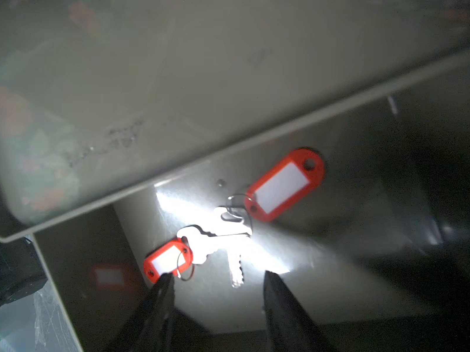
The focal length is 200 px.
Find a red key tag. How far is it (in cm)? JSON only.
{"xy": [295, 177], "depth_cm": 10.9}
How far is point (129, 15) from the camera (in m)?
0.07
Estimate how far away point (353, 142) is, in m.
0.10
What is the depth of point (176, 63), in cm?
6.4
